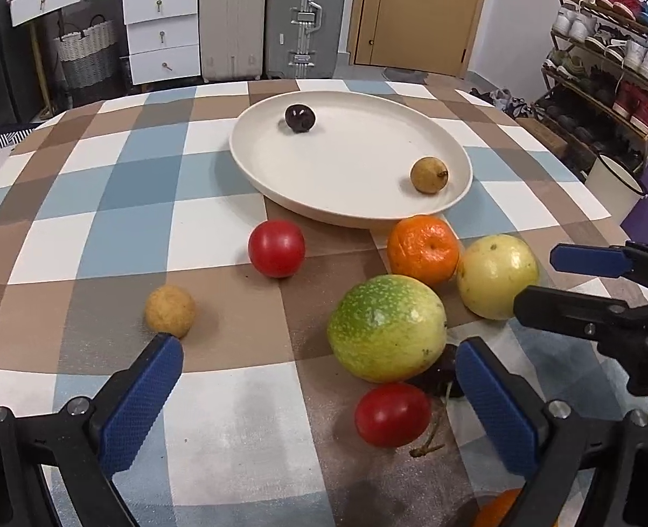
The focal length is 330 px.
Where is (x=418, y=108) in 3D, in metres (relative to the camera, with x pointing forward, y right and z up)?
(0.372, 0.121, 0.193)

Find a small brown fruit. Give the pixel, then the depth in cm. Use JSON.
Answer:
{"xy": [429, 174], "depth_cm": 23.0}

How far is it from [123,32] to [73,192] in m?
1.569

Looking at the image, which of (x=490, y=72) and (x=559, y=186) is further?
(x=490, y=72)

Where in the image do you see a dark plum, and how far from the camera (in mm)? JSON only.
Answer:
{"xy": [299, 118], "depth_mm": 273}

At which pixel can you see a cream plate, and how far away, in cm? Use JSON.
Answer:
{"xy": [353, 172], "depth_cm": 25.5}

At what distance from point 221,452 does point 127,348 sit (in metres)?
0.072

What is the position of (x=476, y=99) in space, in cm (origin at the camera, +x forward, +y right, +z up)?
(44.0, 24.7, 25.6)

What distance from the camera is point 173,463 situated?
0.114 meters

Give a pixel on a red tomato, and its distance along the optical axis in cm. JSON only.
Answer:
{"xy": [276, 248], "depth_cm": 16.8}

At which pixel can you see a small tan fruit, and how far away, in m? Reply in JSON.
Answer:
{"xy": [170, 311], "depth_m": 0.140}

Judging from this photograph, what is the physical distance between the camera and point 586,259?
168mm

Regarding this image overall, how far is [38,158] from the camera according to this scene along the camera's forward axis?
24.1cm

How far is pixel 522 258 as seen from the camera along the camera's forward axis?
151 millimetres

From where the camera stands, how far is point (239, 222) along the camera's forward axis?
8.30 inches

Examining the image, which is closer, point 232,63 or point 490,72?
point 232,63

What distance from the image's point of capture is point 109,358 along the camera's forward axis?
13.9 cm

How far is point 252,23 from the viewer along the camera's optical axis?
45.29 inches

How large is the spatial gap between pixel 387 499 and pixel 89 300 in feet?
0.612

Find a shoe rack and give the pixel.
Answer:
[612, 54]

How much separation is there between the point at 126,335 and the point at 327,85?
14.73 inches

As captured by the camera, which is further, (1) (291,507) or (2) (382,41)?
(2) (382,41)

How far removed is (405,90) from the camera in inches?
16.10
